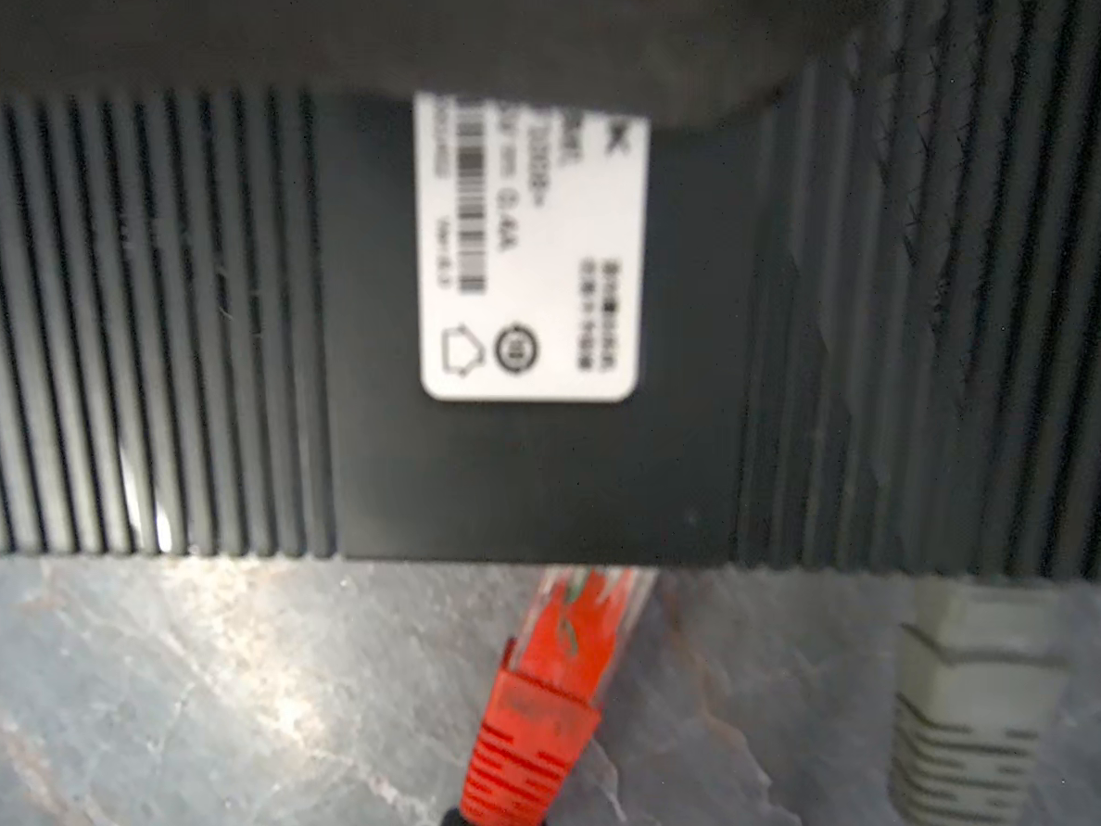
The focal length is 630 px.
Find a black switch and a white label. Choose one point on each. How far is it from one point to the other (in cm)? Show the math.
Black switch: at (548, 473), depth ≈ 5.9 cm
White label: at (534, 241), depth ≈ 5.4 cm
Difference in the image plane ≈ 1.9 cm
Depth difference = 5.9 - 5.4 = 0.5 cm
Total distance = √(difference in the image plane² + depth difference²) = √(1.9² + 0.5²) = 2.0 cm
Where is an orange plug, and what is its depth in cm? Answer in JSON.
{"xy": [534, 723], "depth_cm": 7.6}
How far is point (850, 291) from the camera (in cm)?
5.3
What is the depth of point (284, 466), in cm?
6.0
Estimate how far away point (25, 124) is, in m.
0.06
